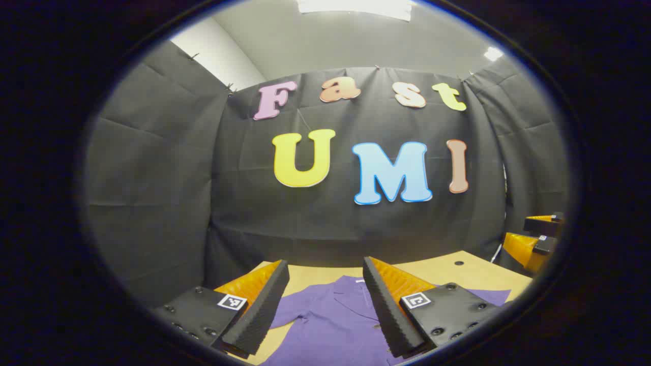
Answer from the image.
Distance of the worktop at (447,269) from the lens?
~498 millimetres

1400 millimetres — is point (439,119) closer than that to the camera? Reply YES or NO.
YES

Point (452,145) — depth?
~594 millimetres

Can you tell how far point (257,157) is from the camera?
~862 millimetres

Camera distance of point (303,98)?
~876 millimetres

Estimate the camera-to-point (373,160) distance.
~726 millimetres

